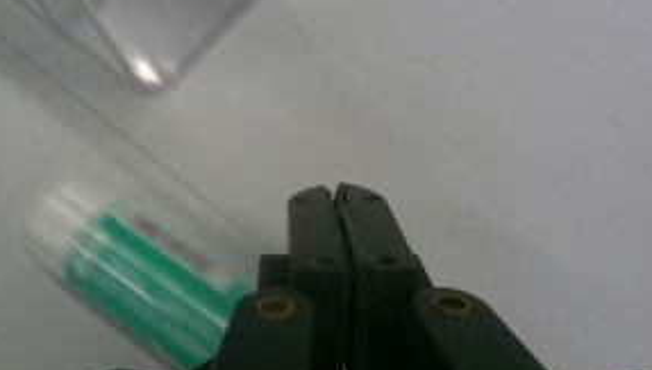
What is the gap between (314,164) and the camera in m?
0.15

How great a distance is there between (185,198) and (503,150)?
3.74 inches

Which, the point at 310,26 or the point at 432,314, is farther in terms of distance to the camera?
the point at 310,26

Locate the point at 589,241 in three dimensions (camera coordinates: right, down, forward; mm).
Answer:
(74, 16, 144)

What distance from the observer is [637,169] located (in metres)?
0.15

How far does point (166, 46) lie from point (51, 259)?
2.95 inches

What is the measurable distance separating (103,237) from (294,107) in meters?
0.07

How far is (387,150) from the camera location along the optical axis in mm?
149

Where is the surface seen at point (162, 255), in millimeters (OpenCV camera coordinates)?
(-44, 19, 128)

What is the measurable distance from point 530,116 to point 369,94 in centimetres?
4.9

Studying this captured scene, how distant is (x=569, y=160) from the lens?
5.96 inches

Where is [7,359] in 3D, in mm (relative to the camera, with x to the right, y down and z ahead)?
(-86, 47, 125)

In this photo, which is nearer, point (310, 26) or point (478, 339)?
point (478, 339)

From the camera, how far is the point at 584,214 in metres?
0.15

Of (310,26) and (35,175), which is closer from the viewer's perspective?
(35,175)

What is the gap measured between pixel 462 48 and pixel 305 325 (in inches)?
4.87

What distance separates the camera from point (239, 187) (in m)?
0.14

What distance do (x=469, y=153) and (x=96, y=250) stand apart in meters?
0.11

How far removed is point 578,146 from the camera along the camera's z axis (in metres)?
0.15

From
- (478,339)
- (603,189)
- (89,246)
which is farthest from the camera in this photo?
(603,189)

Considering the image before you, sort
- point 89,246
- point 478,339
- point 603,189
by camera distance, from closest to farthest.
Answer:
1. point 478,339
2. point 89,246
3. point 603,189

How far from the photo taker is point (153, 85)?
0.15m

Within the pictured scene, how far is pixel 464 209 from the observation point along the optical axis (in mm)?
145
